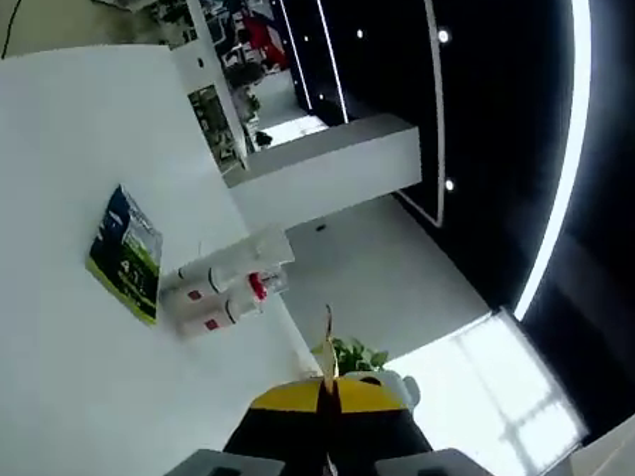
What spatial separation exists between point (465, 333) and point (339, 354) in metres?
2.01

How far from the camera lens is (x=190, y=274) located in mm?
361

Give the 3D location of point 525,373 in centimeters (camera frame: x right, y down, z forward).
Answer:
(196.8, 128.8, 212.9)

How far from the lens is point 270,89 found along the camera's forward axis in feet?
15.29

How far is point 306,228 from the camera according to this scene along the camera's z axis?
13.124 ft

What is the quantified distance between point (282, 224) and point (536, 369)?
3.03 metres

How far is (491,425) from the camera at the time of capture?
1.90m

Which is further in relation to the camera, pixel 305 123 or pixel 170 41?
pixel 305 123

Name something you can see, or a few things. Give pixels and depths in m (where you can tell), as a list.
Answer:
- potted plant (355, 354): 1.223 m
- white table (16, 166)

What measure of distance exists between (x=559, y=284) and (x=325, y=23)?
15.643ft

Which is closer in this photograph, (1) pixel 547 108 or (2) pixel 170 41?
(1) pixel 547 108

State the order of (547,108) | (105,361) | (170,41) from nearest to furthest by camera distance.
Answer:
(105,361), (547,108), (170,41)

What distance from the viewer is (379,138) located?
2.88 metres

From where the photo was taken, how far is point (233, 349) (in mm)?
542

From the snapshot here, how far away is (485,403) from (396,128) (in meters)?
2.89

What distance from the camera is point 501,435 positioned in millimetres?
1798

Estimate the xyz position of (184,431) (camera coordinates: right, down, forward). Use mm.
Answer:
(-150, 215, 260)

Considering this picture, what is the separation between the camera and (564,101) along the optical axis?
132.4cm
